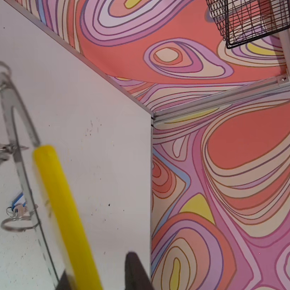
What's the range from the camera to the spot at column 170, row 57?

About 70.6 centimeters.

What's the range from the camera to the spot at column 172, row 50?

About 67.9 centimeters.

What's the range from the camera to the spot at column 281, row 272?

About 65.8 centimeters.

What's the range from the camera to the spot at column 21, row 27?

About 48.3 centimeters.

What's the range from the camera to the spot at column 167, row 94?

About 86.9 centimeters.

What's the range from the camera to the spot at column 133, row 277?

About 8.2 centimeters.

